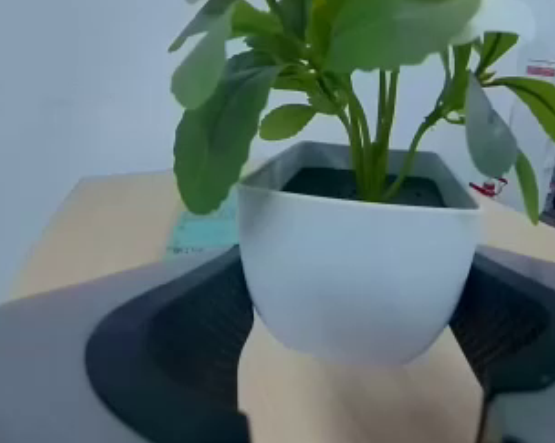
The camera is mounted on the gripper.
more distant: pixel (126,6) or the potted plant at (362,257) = Pixel (126,6)
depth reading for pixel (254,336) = 354 mm
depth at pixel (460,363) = 275 mm
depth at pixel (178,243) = 467 mm
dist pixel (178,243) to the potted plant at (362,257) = 441 mm
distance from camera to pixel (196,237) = 481 mm
